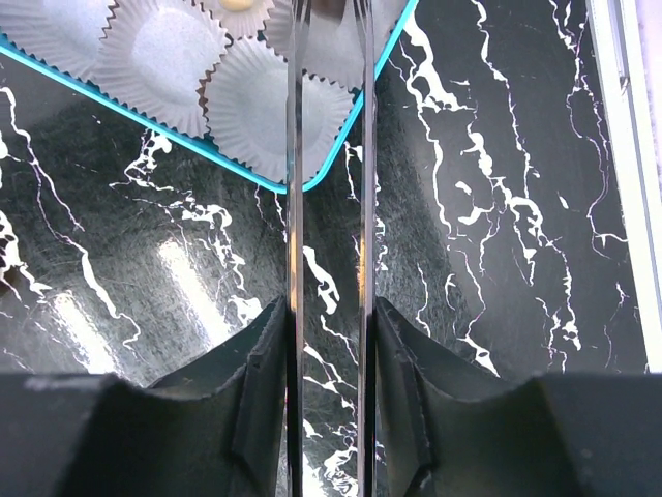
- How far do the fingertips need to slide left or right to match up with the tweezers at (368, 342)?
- 1.2 centimeters right
